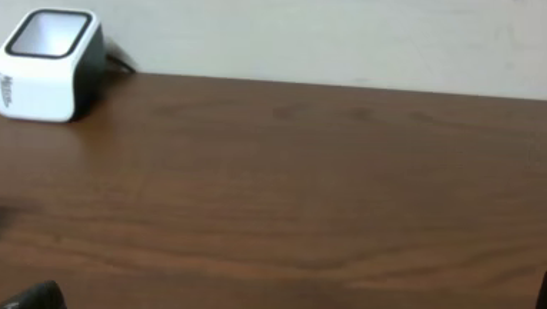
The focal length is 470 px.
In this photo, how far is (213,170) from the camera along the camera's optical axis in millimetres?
437

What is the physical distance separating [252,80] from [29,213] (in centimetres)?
33.2

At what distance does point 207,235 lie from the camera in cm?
36.2

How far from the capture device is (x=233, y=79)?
622 millimetres

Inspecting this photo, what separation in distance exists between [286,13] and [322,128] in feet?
0.513

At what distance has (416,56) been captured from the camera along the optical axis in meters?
0.595

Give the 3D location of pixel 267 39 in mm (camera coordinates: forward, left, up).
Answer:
(588, 6, 146)

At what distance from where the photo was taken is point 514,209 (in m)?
0.409

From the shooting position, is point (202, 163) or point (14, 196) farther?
point (202, 163)

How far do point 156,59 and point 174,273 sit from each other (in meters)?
0.358

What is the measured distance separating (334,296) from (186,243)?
11.7 cm

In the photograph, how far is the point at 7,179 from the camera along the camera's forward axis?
0.407 metres

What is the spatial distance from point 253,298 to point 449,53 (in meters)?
0.435

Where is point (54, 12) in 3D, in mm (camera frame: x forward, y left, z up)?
(519, 241, 158)

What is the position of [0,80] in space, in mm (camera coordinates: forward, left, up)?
(466, 270, 73)

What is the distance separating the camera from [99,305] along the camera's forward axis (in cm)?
30.0

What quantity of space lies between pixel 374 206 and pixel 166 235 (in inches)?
6.97

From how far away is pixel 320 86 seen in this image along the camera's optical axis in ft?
2.024

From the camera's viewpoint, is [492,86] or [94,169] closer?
[94,169]

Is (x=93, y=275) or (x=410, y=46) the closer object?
(x=93, y=275)

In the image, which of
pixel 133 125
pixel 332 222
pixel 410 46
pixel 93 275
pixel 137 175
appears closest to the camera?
pixel 93 275

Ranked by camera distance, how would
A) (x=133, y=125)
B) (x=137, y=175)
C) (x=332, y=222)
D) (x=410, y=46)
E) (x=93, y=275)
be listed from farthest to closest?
(x=410, y=46)
(x=133, y=125)
(x=137, y=175)
(x=332, y=222)
(x=93, y=275)

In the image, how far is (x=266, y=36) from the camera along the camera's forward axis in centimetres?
58.5
